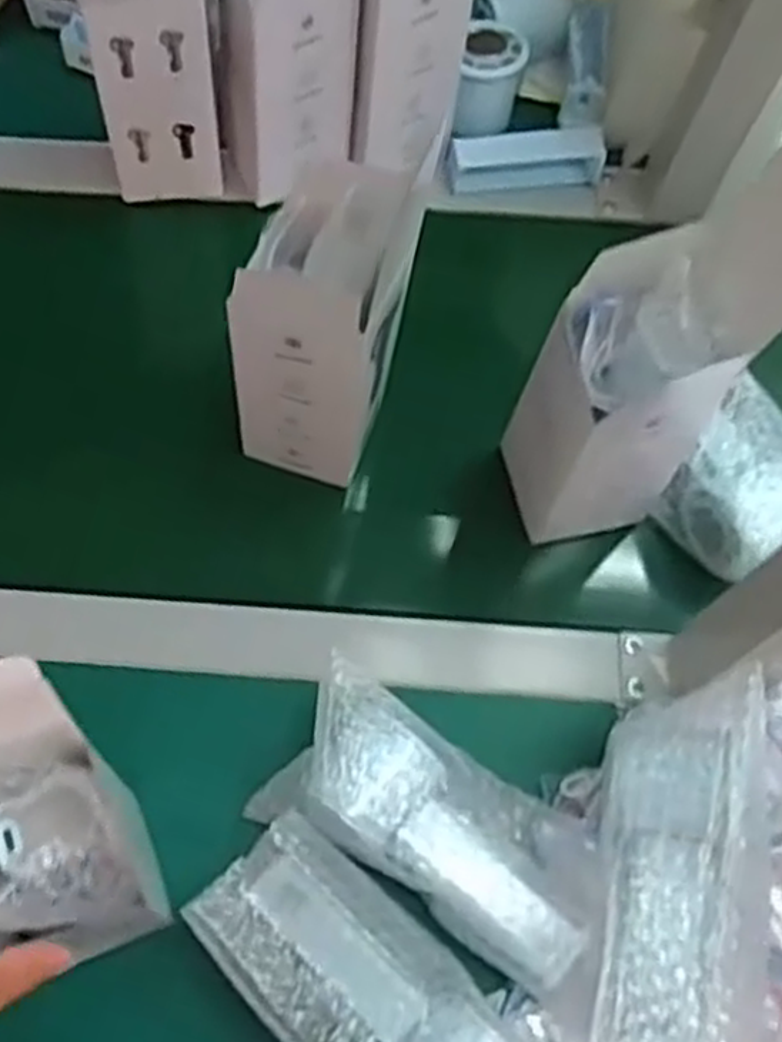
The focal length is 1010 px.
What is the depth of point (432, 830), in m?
0.492
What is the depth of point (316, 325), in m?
0.519
